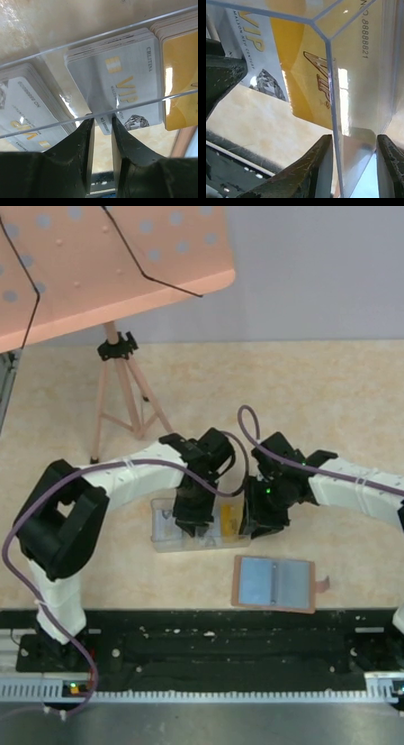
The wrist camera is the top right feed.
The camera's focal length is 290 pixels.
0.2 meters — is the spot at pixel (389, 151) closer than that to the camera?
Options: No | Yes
Yes
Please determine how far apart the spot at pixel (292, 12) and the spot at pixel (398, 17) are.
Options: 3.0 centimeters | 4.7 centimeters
4.7 centimeters
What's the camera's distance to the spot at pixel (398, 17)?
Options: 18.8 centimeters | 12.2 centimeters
12.2 centimeters
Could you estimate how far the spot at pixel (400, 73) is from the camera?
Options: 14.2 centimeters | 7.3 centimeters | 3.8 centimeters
14.2 centimeters
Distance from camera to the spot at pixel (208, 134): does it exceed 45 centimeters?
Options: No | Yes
No
